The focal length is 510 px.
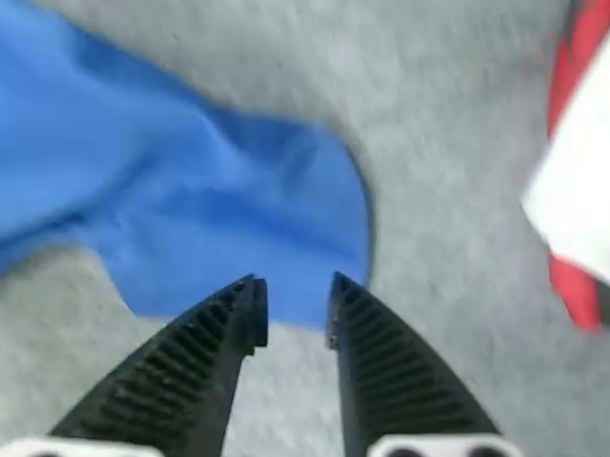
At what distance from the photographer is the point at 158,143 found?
0.205m

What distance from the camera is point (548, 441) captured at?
24.4 cm

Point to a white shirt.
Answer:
(606, 196)

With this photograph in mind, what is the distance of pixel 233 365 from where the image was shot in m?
0.111

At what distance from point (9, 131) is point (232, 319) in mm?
154

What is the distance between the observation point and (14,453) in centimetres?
7.4

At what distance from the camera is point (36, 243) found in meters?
0.226

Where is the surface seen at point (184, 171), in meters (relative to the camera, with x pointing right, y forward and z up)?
(-0.050, 0.209, 0.023)

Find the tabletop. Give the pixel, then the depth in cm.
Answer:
(449,332), 22.7 cm

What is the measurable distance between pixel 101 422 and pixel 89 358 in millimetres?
183

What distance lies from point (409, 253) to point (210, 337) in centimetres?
12.6

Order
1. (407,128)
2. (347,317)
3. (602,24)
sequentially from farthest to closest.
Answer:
1. (407,128)
2. (602,24)
3. (347,317)

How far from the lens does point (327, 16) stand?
187 millimetres

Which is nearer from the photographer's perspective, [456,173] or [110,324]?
[456,173]

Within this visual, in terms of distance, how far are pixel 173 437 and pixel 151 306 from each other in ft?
0.521

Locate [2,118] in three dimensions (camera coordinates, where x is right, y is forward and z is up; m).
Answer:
(-0.124, 0.207, 0.045)

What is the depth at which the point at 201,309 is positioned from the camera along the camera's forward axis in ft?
0.381

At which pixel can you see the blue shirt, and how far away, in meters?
[169,175], 0.211 meters

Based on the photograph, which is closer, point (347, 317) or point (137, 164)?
point (347, 317)

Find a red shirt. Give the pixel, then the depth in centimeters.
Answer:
[583,18], 16.6 centimeters

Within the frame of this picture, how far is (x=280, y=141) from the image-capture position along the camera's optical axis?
201mm
